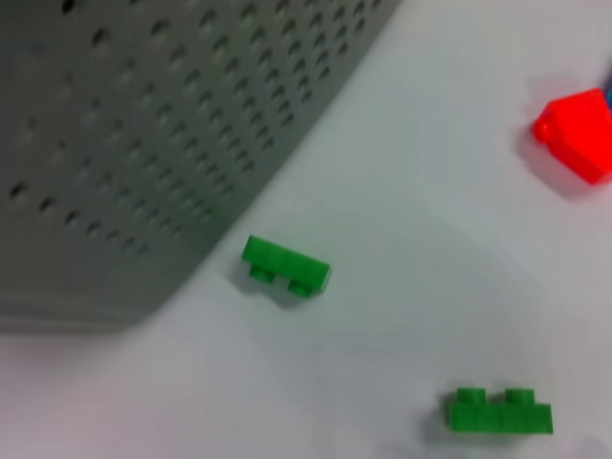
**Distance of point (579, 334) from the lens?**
I'd estimate 20.6 centimeters.

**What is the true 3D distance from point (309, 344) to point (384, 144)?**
approx 8.3 centimeters

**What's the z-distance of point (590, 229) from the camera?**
Maybe 21.3 centimeters.

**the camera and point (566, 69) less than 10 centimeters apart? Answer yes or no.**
no

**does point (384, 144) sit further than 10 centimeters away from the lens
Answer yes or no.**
yes

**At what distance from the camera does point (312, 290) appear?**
That's 21.0 centimeters.

